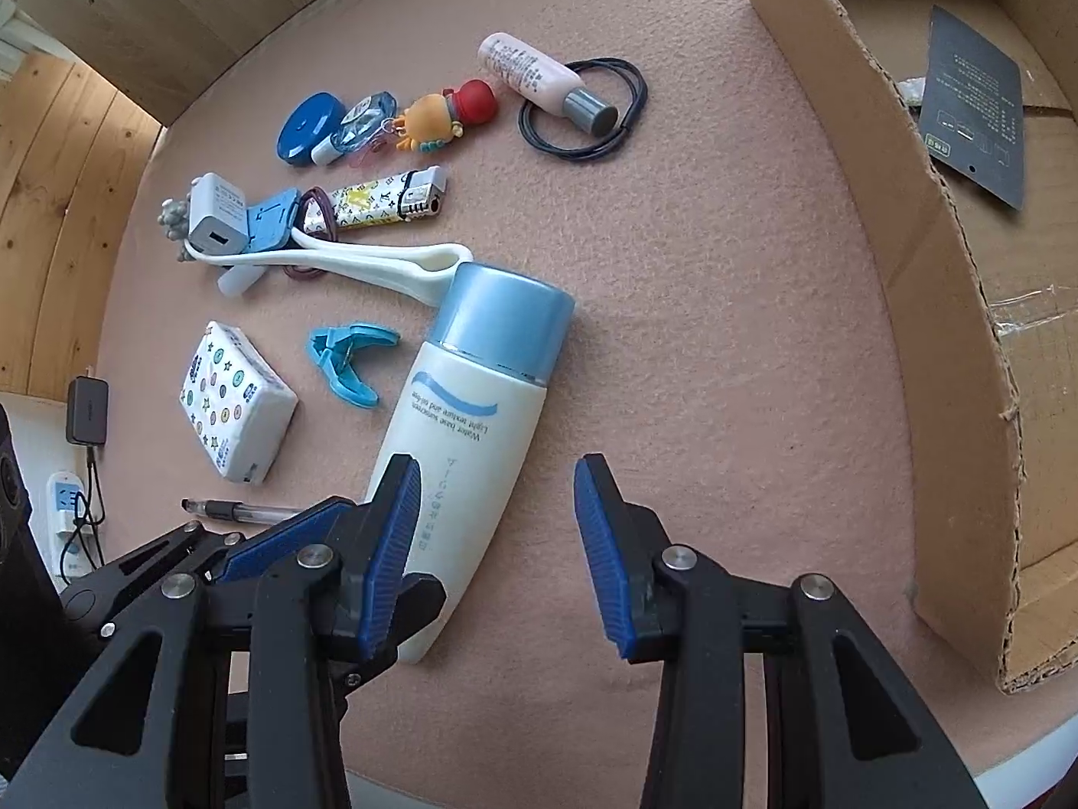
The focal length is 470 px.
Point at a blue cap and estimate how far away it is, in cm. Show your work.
Pixel: (503, 320)
Edges: (445, 299), (562, 342)
Span in pixels = √((562 - 445)² + (342 - 299)²) = 125 px
Physical span ≈ 3.9 cm
Depth = focal length × physical span / span in pixels = 470 × 3.9 / 125 = 14.7 cm
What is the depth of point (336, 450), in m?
0.193
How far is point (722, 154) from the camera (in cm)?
14.3
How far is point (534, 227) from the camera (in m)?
0.171
